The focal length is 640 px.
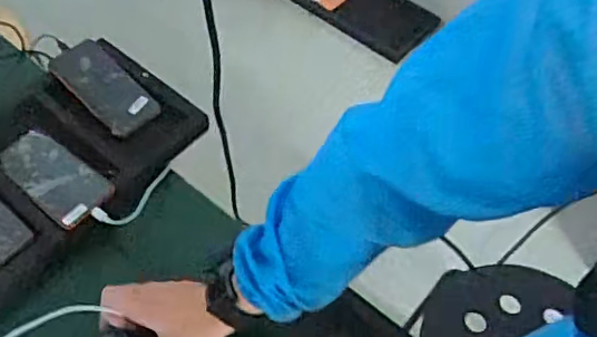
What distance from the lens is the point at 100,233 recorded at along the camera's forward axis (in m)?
0.729

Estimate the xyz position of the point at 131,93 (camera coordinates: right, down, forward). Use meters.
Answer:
(-0.225, -0.101, 0.841)

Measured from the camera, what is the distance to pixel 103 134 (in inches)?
32.10

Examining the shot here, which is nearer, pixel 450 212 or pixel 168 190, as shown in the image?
pixel 450 212

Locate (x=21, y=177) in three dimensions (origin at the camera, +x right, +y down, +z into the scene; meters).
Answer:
(-0.342, 0.012, 0.762)

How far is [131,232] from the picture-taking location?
736mm

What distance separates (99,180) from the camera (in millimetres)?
765

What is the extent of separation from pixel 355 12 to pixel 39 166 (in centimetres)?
132.2

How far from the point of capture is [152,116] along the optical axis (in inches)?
32.93

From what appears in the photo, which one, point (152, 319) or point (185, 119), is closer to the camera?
point (152, 319)

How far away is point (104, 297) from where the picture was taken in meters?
0.638

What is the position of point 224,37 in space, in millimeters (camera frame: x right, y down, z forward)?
(-215, -378, 1820)

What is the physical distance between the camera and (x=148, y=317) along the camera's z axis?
0.614m

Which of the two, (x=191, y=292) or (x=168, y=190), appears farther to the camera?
(x=168, y=190)

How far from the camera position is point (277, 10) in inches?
71.81

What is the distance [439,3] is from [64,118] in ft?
4.523

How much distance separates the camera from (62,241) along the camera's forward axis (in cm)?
71.8

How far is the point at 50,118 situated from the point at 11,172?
85 mm

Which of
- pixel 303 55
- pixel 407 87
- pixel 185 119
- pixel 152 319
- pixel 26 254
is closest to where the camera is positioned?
pixel 407 87

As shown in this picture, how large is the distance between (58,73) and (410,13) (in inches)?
50.01

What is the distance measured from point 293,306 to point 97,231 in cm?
28.8

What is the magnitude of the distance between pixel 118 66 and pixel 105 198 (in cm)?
20.6

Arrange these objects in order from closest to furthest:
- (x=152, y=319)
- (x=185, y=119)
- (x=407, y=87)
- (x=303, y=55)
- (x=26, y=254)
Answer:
(x=407, y=87)
(x=152, y=319)
(x=26, y=254)
(x=185, y=119)
(x=303, y=55)
